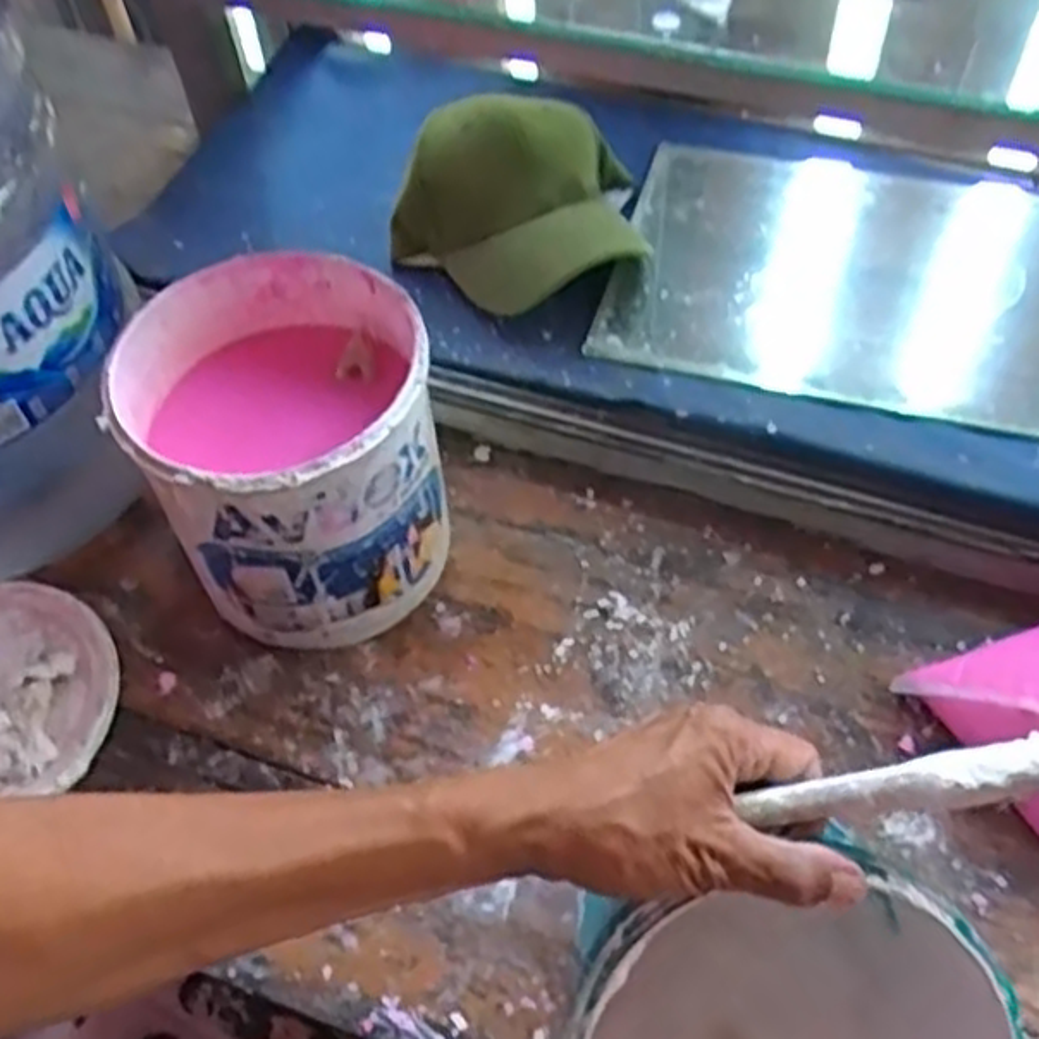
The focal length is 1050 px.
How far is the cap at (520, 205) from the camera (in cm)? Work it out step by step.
Edges: (390, 247), (649, 247)
Real size ~ 20.4 cm
Apparent size = 649 - 390 = 259 px
Distance = focal length * real size / apparent size = 1050 * 20.4 / 259 = 82.7 cm
